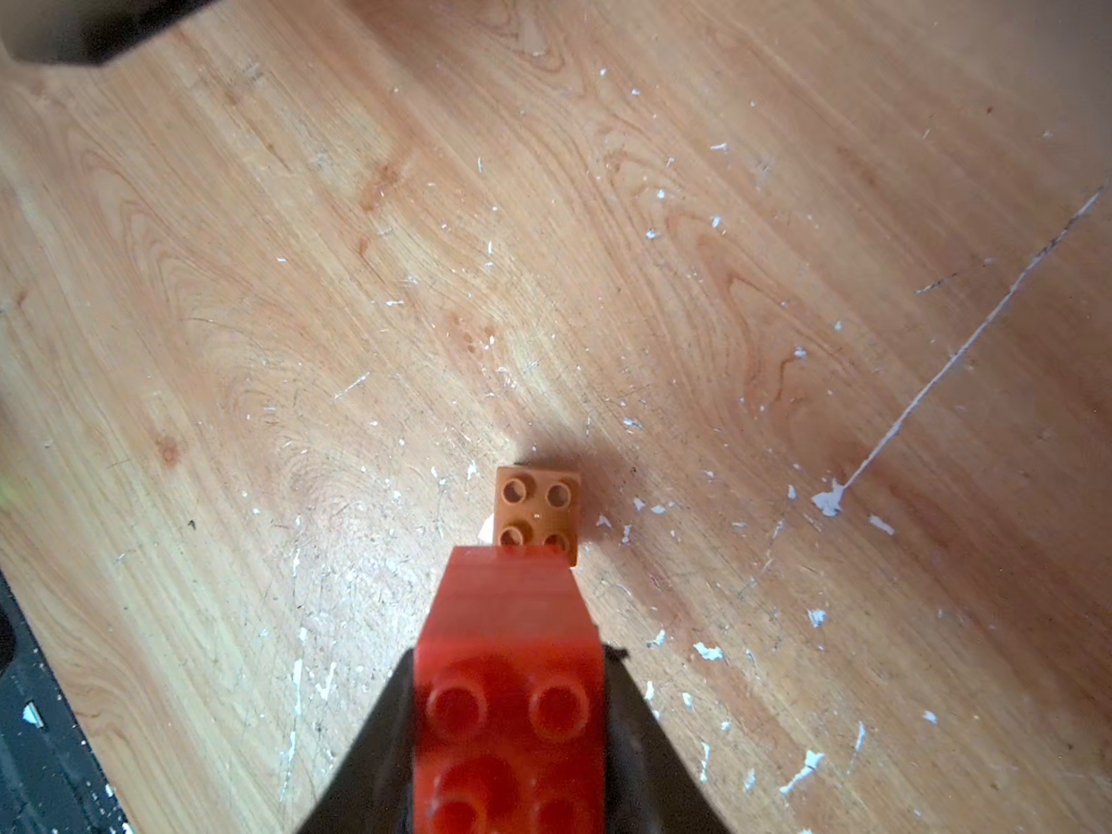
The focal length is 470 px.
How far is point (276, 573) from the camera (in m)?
0.230
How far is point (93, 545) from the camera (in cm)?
24.8
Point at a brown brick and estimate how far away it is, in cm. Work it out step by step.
Pixel: (537, 509)
Edges: (494, 511), (580, 518)
Size in the image = √((580 − 494)² + (518 − 511)²) = 86 px
Actual size ≈ 3.3 cm
Depth = focal length × actual size / size in the image = 470 × 3.3 / 86 = 18.0 cm
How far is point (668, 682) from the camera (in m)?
0.196
